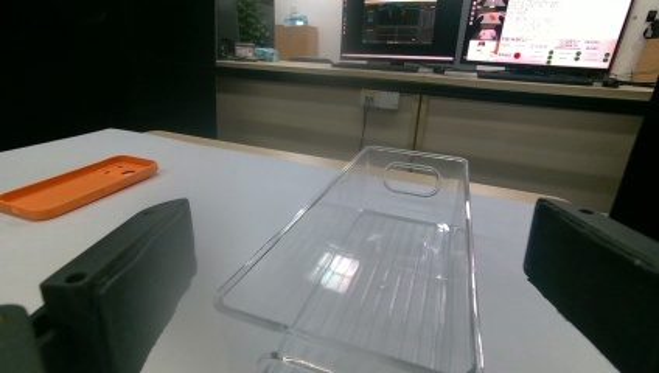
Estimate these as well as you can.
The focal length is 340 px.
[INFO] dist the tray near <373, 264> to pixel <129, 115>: 157.5 cm
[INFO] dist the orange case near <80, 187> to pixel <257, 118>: 139.2 cm
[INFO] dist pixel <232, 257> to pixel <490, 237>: 24.7 cm
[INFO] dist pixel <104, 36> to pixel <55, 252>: 144.5 cm
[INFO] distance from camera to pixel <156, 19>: 135.2 cm
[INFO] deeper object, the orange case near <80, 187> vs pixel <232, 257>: the orange case near <80, 187>
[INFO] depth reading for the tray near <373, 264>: 28.2 cm
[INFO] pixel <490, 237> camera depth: 33.3 cm
